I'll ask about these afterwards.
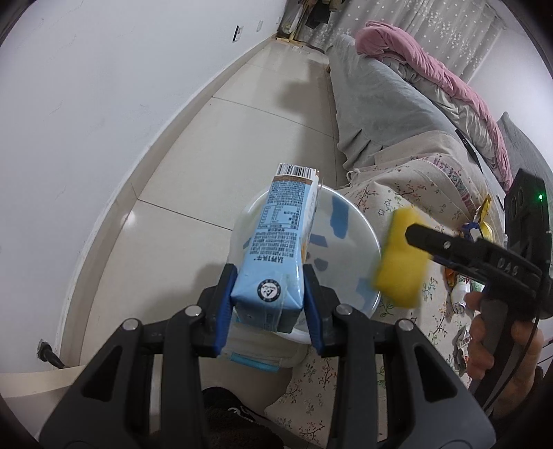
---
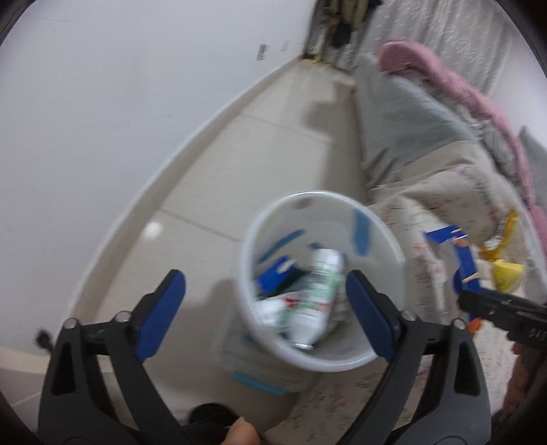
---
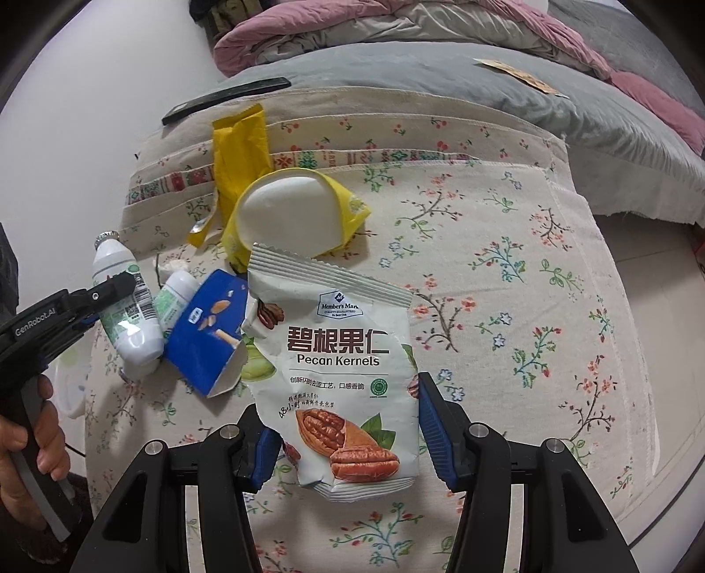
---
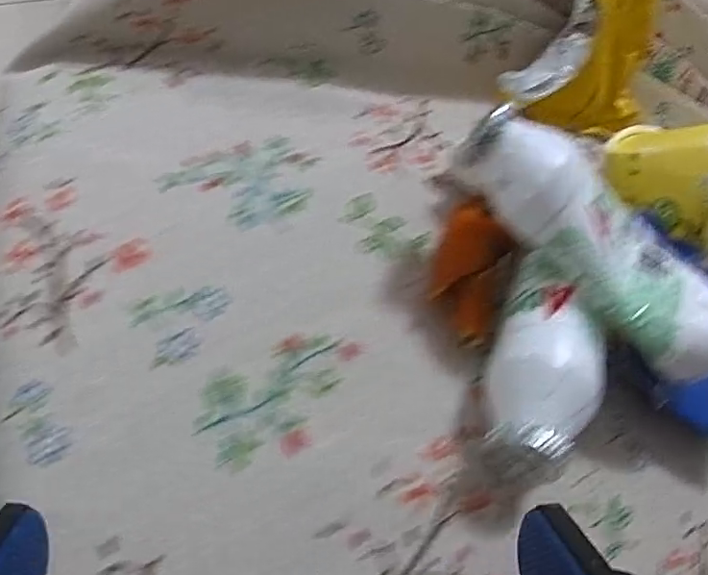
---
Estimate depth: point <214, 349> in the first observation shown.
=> 6.1 cm.
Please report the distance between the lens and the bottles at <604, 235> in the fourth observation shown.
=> 17.4 cm.
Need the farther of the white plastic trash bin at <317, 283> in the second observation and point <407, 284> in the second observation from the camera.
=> The white plastic trash bin at <317, 283> in the second observation.
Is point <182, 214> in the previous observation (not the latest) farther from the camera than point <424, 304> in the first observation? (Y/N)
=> Y.
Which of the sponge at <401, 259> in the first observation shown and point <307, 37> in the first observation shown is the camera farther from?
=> Point <307, 37> in the first observation shown.
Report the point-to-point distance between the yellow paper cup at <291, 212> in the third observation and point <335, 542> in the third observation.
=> 22.4 cm.
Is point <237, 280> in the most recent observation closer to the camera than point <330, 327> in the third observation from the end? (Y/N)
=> Y.
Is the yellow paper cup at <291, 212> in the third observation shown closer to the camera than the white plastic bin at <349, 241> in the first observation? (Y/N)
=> Y.
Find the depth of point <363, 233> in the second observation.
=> 24.3 cm.
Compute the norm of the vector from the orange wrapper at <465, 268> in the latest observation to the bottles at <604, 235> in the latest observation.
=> 4.8 cm.
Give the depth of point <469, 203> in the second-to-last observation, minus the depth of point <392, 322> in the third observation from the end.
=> 16.6 cm.
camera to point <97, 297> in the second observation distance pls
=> 33.3 cm.
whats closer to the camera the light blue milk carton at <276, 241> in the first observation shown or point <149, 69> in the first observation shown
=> The light blue milk carton at <276, 241> in the first observation shown.
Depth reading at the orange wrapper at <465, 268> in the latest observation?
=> 19.6 cm.
